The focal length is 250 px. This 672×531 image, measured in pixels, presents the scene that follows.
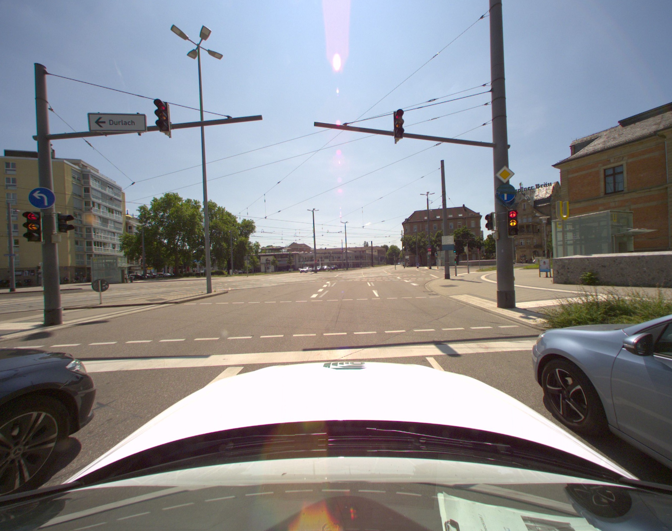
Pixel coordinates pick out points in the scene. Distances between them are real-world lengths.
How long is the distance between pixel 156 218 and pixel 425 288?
67385 millimetres

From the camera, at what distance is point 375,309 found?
893cm

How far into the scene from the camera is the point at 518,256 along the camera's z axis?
78.7 metres

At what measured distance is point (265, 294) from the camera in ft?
49.2

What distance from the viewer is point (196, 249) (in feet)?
211

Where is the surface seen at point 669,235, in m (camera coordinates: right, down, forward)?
(26.70, -2.34, 19.88)

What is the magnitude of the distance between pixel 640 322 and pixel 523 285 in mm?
14051

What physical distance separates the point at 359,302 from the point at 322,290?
5801 millimetres

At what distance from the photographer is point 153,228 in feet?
185

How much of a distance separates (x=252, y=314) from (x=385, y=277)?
20439 mm

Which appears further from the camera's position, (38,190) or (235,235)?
(235,235)

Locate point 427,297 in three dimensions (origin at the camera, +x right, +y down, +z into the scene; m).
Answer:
(4.32, 1.48, 11.95)

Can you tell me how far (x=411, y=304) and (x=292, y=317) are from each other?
4764 millimetres

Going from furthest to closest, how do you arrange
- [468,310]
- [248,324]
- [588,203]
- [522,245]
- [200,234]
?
[522,245] > [200,234] > [588,203] > [468,310] > [248,324]

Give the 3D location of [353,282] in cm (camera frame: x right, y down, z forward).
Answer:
(153, 145, 2139)

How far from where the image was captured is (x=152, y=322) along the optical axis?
7625 mm

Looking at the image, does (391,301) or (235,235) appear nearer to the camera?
(391,301)

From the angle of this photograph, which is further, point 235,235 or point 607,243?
point 235,235

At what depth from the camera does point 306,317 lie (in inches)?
305

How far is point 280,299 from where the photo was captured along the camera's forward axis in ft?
41.4

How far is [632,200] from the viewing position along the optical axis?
71.5 ft

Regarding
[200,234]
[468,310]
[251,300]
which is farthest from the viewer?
[200,234]

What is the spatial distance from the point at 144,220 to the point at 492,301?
2788 inches
